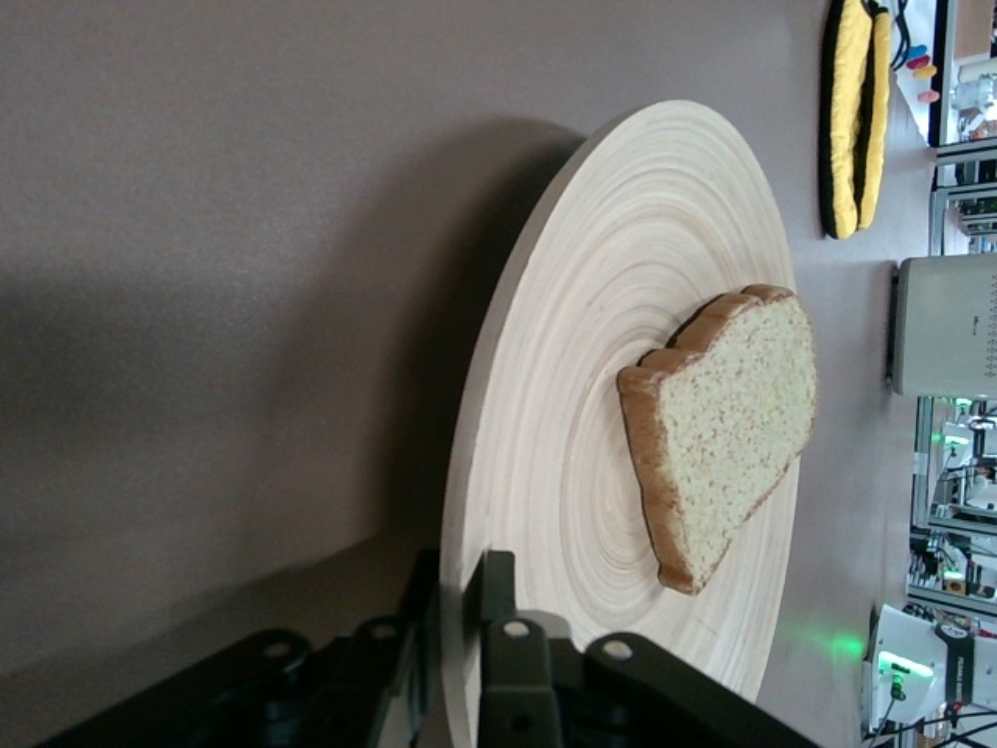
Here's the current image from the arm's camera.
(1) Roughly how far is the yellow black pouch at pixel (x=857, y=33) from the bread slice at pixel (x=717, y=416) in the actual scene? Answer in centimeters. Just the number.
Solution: 52.8
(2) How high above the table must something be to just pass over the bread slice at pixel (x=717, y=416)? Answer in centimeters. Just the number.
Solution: 5.7
